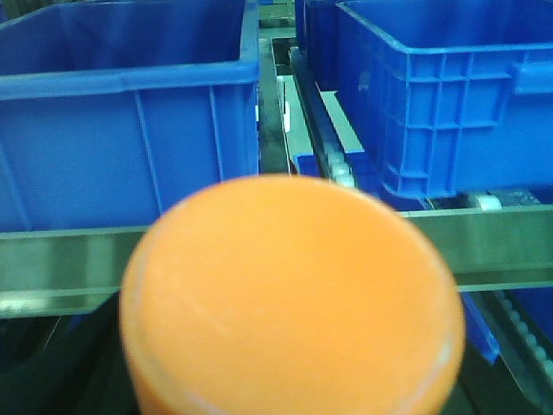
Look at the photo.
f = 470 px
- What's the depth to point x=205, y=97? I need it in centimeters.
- Roughly 37.7cm.
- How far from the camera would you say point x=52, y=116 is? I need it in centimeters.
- 38.0cm or so.
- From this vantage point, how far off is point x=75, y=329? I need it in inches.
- 3.7in or so.
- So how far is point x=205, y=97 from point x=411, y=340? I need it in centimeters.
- Looks like 33.0cm.
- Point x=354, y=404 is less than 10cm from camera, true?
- yep
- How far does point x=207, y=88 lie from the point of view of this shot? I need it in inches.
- It's roughly 14.6in from the lens.
